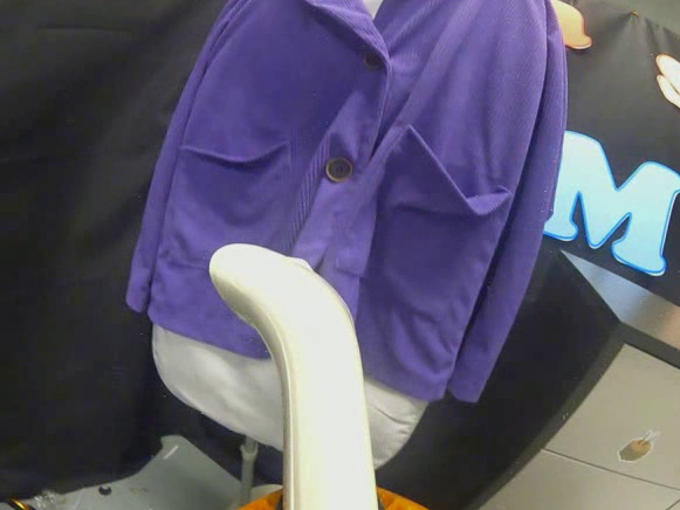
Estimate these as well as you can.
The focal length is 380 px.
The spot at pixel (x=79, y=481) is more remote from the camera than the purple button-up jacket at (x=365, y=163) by 49 cm.
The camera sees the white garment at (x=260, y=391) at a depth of 36 cm.
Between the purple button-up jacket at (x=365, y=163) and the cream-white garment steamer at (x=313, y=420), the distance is 24 cm.
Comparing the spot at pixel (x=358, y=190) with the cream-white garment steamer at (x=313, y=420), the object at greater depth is the spot at pixel (x=358, y=190).
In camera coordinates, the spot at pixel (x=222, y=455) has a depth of 106 cm.
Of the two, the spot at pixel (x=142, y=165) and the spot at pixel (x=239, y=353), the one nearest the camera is the spot at pixel (x=239, y=353).
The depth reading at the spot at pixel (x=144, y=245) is 39 cm.
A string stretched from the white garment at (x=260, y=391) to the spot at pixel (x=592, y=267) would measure 47 cm.
